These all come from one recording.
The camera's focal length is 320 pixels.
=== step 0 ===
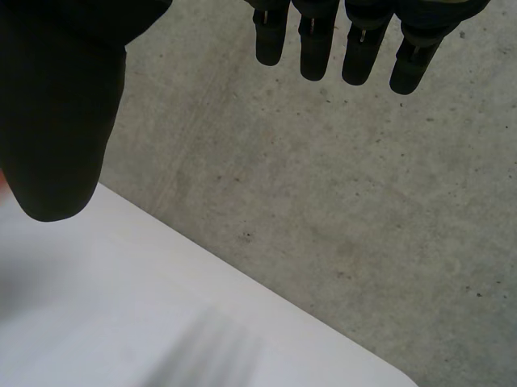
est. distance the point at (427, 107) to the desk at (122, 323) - 59.9 centimeters.
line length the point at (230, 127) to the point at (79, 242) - 34.9 centimeters.
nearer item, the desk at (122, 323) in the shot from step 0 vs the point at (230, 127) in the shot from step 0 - The desk at (122, 323) in the shot from step 0.
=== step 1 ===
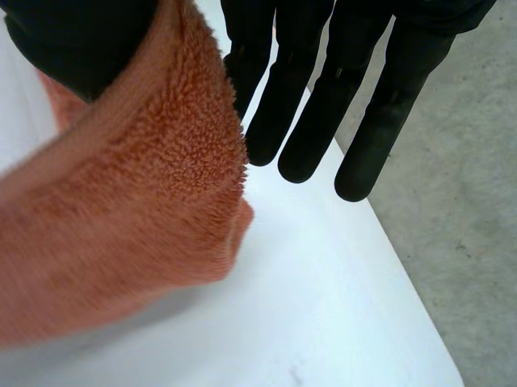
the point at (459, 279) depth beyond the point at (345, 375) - 19.8 centimeters.
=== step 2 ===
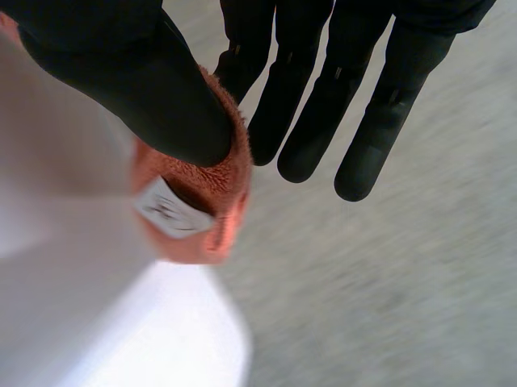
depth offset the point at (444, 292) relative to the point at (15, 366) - 33.6 centimeters.
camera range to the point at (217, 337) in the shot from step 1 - 27.0 centimeters.
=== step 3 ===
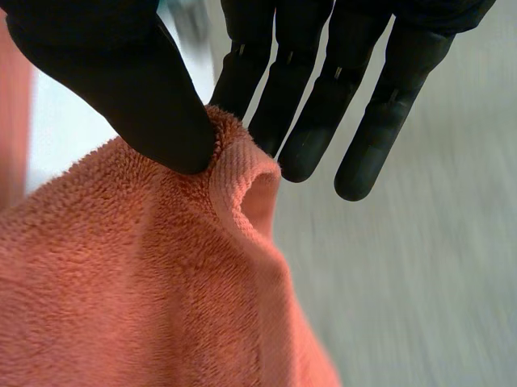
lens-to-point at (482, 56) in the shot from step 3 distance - 58.5 centimeters.
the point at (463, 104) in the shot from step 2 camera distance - 51.3 centimeters.
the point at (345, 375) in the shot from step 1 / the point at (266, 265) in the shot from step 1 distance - 15.5 centimeters.
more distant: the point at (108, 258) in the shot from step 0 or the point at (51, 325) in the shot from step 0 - The point at (108, 258) in the shot from step 0.
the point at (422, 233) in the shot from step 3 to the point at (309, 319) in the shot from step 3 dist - 23.8 centimeters.
